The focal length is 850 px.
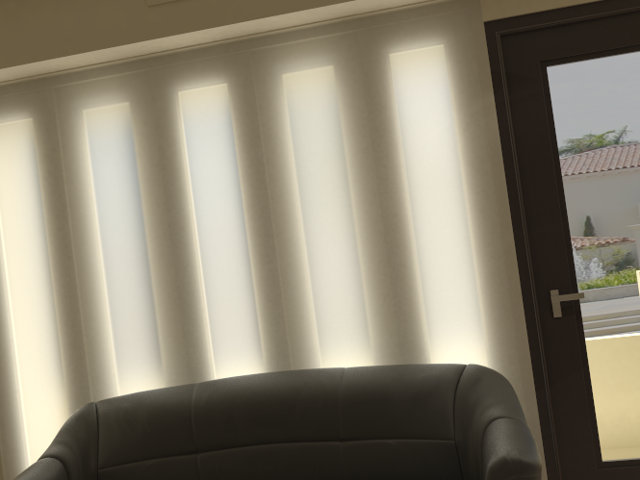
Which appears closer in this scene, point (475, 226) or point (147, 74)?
point (475, 226)

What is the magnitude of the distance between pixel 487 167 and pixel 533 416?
1.20 meters

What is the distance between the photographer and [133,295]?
444 cm

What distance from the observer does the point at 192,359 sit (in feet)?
14.4

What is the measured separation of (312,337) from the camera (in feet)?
14.0

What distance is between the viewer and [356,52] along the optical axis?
13.9 feet

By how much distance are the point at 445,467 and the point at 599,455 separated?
0.86 metres

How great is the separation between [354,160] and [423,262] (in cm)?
61

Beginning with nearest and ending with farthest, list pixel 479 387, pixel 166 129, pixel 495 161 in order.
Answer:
pixel 479 387 → pixel 495 161 → pixel 166 129

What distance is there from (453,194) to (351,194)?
496mm

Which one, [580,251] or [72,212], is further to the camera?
[72,212]

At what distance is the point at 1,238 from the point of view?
457 cm

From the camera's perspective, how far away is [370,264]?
422 cm

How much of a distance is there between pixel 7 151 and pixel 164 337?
1.33 m

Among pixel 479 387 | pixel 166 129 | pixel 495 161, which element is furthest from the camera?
pixel 166 129

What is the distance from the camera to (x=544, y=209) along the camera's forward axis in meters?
4.11

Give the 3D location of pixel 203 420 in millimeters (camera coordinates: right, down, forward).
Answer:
(-540, 838, 3942)

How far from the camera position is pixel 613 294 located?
4095 millimetres

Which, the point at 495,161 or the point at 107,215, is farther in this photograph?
the point at 107,215

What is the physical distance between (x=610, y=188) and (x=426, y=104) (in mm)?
954

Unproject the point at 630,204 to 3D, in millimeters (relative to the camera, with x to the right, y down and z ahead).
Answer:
(1464, -168, 4078)

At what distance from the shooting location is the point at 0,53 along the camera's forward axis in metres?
4.26

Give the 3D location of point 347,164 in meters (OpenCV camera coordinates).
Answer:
(0.14, -0.38, 4.24)
